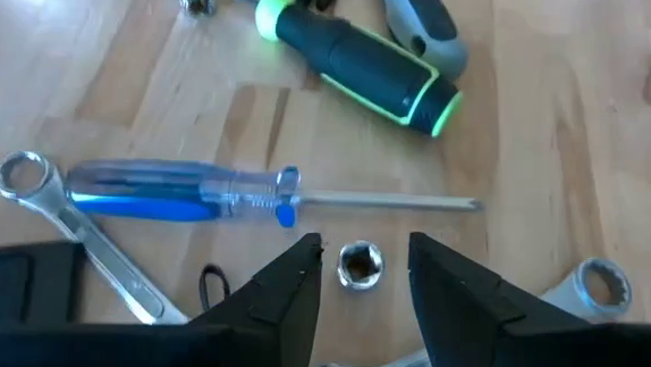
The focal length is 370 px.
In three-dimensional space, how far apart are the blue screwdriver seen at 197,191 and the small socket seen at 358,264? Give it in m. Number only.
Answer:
0.070
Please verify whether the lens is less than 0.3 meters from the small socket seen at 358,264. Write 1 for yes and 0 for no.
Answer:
1
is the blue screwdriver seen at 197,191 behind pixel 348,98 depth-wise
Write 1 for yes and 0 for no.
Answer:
0
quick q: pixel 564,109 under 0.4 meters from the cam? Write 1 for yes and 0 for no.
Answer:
1
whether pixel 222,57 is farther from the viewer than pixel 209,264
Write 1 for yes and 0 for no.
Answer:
1
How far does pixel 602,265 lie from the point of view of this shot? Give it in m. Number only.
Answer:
0.143
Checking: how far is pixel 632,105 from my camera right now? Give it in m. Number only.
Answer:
0.183
